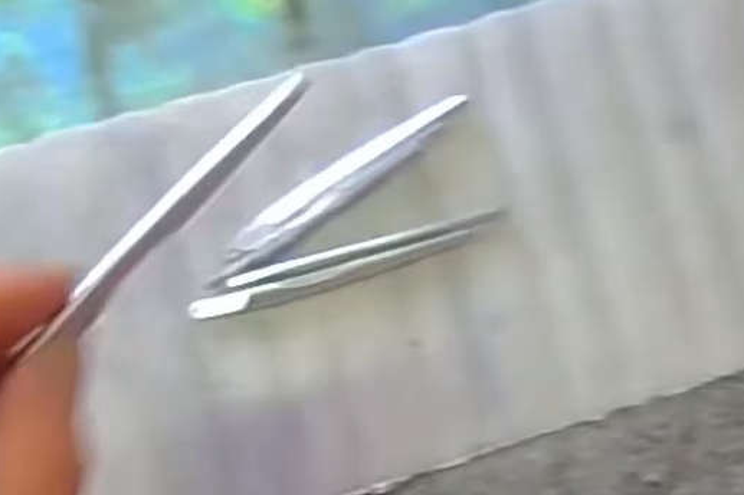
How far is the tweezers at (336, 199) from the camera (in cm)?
36.4
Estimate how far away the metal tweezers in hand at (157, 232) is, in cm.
22.8
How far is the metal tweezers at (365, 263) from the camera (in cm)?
36.4
